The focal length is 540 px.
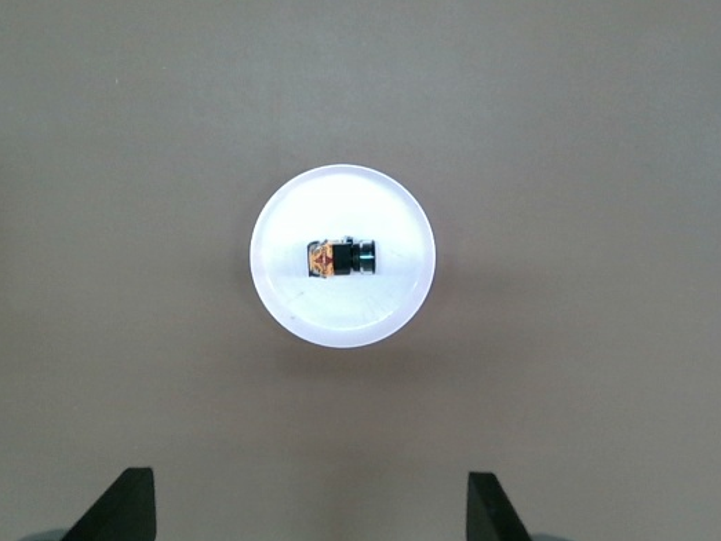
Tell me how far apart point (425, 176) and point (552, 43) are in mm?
172

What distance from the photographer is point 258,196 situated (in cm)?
53.8

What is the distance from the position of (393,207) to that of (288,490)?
338 millimetres

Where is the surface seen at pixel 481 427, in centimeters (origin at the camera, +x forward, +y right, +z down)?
(58.2, 13.3, 17.3)

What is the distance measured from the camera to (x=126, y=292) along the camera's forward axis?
0.552 meters

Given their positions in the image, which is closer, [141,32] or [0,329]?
[141,32]

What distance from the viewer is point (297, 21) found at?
1.676ft

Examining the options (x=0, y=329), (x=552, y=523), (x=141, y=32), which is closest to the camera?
(x=141, y=32)

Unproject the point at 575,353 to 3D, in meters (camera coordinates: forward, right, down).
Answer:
(0.568, 0.229, 0.089)

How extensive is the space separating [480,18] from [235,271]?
343mm

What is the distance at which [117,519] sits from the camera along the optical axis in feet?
0.402

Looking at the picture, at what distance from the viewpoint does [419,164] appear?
21.04 inches

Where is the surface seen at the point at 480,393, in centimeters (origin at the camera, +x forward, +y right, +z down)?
(57.5, 12.9, 13.3)

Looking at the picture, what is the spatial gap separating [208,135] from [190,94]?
42 millimetres

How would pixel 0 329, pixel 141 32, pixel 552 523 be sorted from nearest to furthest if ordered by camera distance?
pixel 141 32, pixel 0 329, pixel 552 523

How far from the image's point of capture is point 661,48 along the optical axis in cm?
51.9

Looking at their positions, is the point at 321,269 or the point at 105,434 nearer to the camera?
the point at 321,269

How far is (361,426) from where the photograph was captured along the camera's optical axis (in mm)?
580

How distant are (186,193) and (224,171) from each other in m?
0.044

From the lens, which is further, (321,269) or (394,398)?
(394,398)

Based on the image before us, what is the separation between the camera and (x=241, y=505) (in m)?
0.595

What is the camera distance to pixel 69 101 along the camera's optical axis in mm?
520

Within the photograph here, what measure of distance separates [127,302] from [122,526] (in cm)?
46.9
